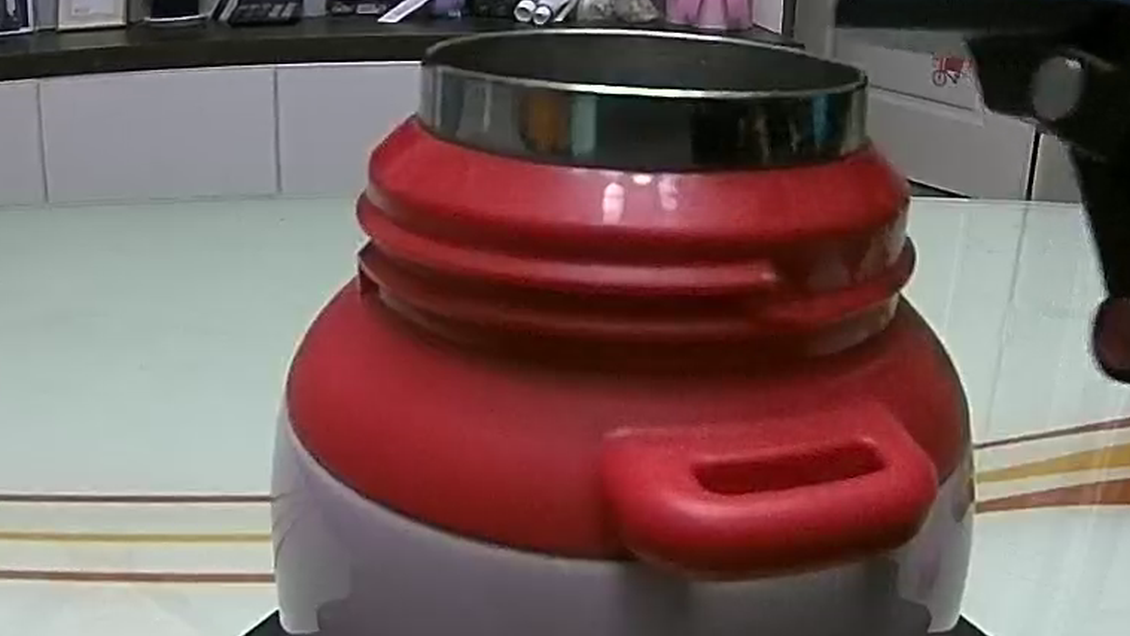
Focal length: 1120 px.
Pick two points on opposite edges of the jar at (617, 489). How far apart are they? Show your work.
Physical span ≈ 6.2 cm
Opposite edges: (275, 497), (971, 482)
Apparent span = √((971 − 275)² + (497 − 482)²) = 696 px
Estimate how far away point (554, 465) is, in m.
0.080
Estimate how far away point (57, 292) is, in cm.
41.1
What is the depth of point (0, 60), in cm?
137.8
